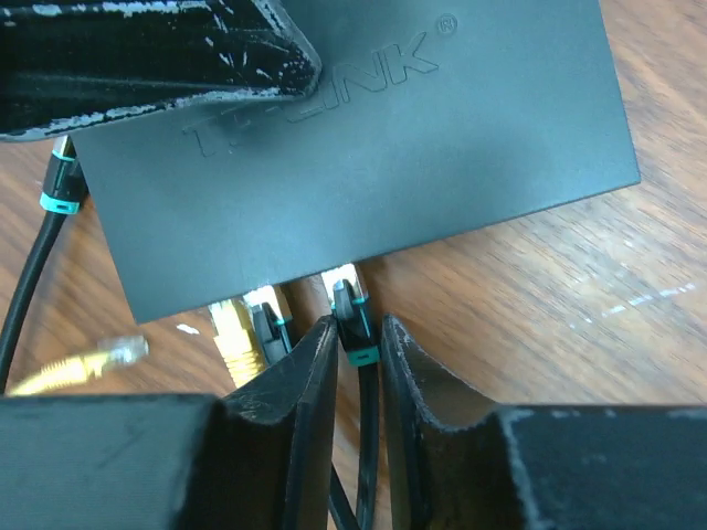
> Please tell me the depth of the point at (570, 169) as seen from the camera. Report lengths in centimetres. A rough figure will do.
about 11 cm
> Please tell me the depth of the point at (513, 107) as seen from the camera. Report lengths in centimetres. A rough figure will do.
about 11 cm
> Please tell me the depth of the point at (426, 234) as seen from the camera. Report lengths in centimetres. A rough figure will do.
about 12 cm
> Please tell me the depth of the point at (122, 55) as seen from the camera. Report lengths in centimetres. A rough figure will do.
about 9 cm
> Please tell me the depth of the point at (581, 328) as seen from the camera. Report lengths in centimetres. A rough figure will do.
about 14 cm
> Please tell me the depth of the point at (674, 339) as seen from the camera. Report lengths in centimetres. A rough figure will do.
about 13 cm
